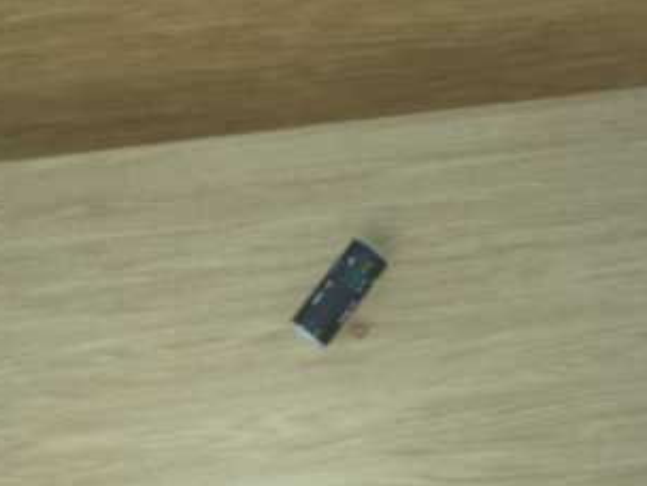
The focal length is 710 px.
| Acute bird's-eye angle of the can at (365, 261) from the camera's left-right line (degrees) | 53° |
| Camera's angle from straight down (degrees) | 18° |
